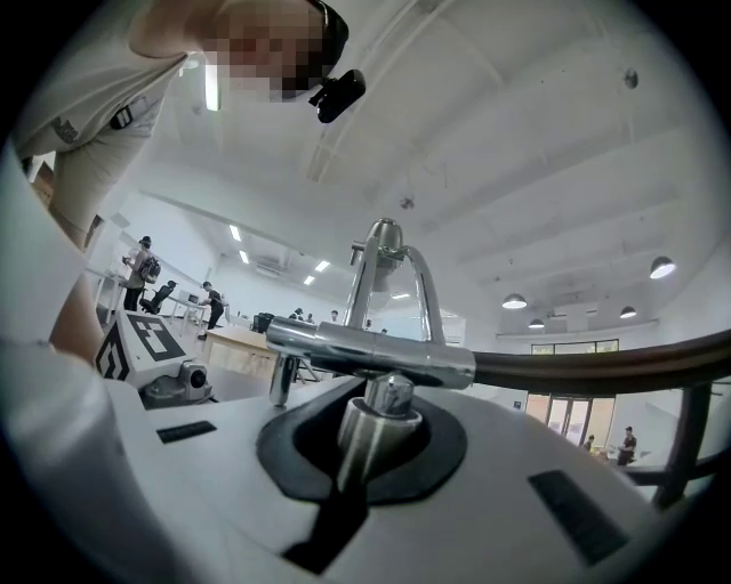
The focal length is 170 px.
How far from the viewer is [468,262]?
4499mm

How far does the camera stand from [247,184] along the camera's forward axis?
228.6cm

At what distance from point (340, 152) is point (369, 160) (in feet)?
1.593

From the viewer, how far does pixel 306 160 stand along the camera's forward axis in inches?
94.14

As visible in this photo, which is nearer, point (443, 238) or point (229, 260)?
point (443, 238)

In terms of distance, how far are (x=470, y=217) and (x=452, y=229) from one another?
0.531 meters

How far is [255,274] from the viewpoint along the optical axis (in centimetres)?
628.5

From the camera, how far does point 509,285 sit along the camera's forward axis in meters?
4.718

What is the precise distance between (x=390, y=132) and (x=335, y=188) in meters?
1.486

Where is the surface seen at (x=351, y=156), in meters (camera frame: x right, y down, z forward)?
(-0.265, -2.201, 2.420)

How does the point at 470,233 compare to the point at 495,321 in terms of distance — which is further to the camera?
the point at 495,321

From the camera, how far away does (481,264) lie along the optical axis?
14.215 feet

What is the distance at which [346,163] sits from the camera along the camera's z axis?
100.59 inches

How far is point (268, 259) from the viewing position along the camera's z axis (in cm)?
640.3

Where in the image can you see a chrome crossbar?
[366, 348]

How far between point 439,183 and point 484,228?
1549 mm

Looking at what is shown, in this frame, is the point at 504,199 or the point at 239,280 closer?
the point at 504,199

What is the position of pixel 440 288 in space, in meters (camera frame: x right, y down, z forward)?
(1.915, -0.059, 4.326)
